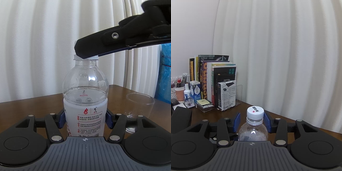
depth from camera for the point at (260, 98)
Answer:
approx. 23.8 in
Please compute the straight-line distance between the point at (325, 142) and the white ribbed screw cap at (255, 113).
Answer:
approx. 4.8 in
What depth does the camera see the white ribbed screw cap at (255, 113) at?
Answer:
approx. 6.2 in
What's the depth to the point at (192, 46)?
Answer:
approx. 25.3 in
